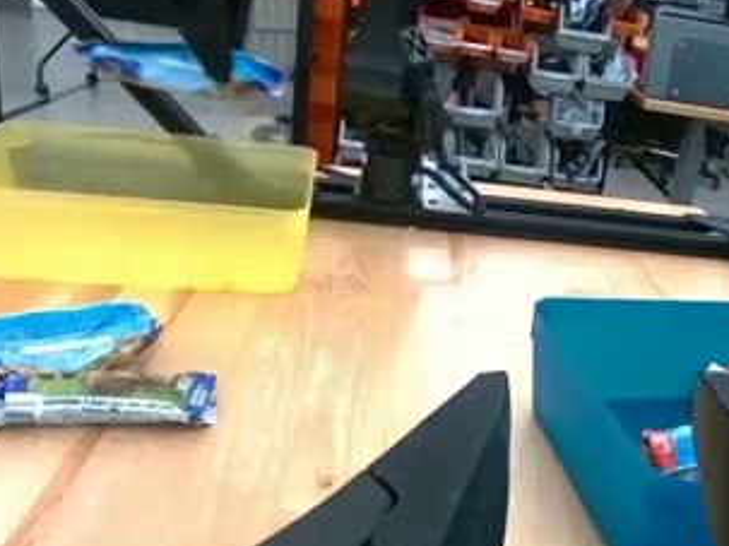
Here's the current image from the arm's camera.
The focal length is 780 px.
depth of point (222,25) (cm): 48
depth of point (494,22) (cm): 234
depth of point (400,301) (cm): 60
